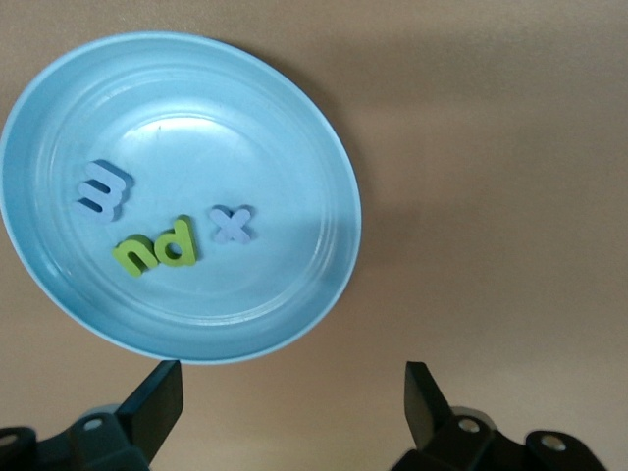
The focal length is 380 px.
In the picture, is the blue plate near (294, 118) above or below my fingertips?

The blue plate near (294, 118) appears above the fingertips in the picture.

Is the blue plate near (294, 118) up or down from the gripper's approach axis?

In the tool frame, pointing straight at the blue plate near (294, 118) requires the gripper to move up.

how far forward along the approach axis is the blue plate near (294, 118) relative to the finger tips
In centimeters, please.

The axial distance from the jaws to the blue plate near (294, 118) is 4.9 centimeters.

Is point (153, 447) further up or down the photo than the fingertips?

Point (153, 447) is further down in the photo.

